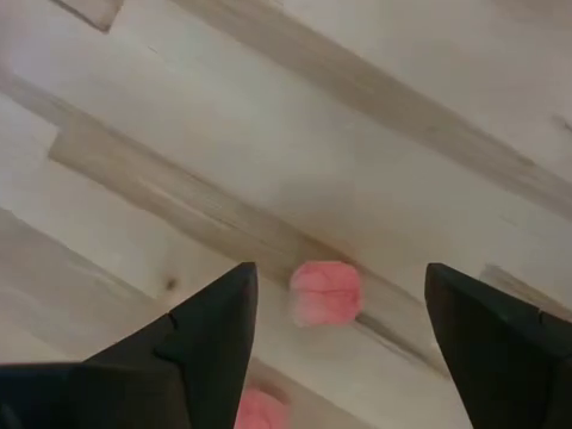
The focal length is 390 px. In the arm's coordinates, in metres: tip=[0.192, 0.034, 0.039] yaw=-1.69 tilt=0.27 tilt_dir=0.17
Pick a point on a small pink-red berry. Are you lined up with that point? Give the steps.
Small pink-red berry: at (325, 292)
Going straight down, the gripper lands at: (350, 244)
Gap right in the picture ≈ -0.010 m
Gap up in the picture ≈ -0.016 m
Picture right, in the arm's axes = (cos(yaw), sin(yaw)) = (cos(-1.69), sin(-1.69)) = (-0.119, -0.993)
Picture up, in the arm's axes = (-sin(yaw), cos(yaw)) = (0.993, -0.119)
Move = gap right × picture right + gap up × picture up = -0.010 × (-0.119, -0.993) + (-0.016) × (0.993, -0.119) = (-0.015, 0.012) m
New position = tip + move = (0.192, 0.034) + (-0.015, 0.012) = (0.177, 0.046) m
Length of the move = √((-0.015)² + 0.012²) = 0.019 m
Lined up (within 0.02 m)? 0.019 < 0.02, so yes
